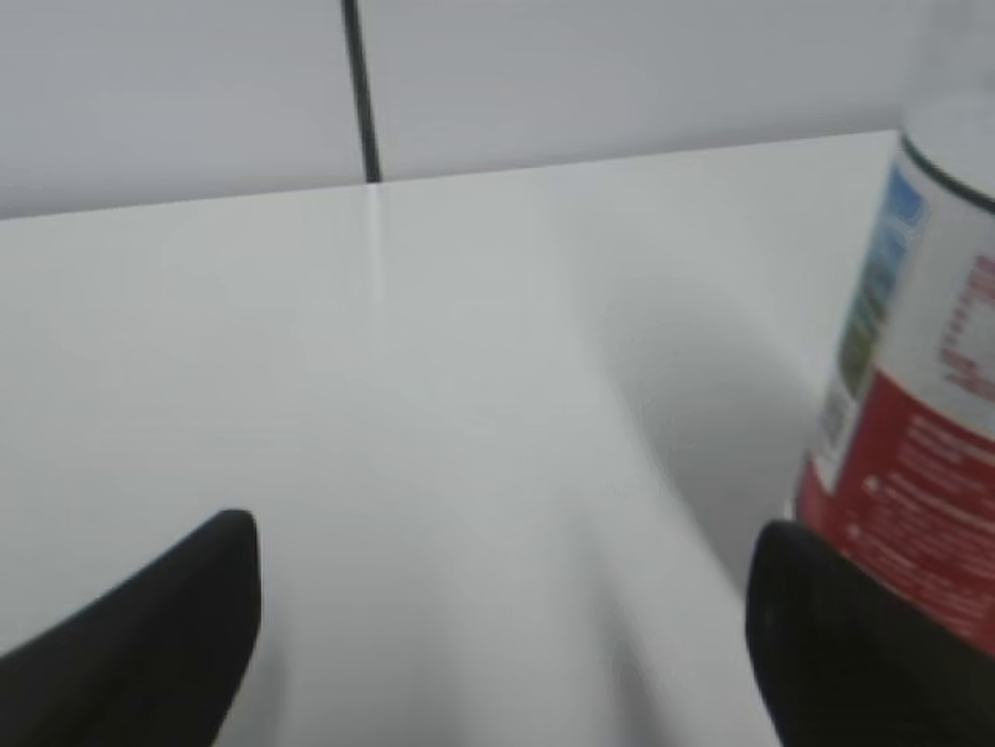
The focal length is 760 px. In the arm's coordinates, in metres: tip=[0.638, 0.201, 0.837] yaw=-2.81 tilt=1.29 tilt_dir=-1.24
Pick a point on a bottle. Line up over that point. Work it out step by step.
Bottle: pixel (921, 405)
Going straight down, the gripper lands: below the image
Gap right in the image ≈ 0.066 m
Gap up in the image ≈ 0.021 m
Image right, in the arm's axes = (cos(yaw), sin(yaw)) = (cos(-2.81), sin(-2.81)) = (-0.946, -0.326)
Image up, in the arm's axes = (-sin(yaw), cos(yaw)) = (0.326, -0.946)
Move = gap right × image right + gap up × image up = 0.066 × (-0.946, -0.326) + 0.021 × (0.326, -0.946) = (-0.056, -0.041) m
New position = tip + move = (0.638, 0.201) + (-0.056, -0.041) = (0.582, 0.160) m
Length of the move = √((-0.056)² + (-0.041)²) = 0.069 m
Lined up already (within 0.02 m)? 0.069 ≥ 0.02, so no
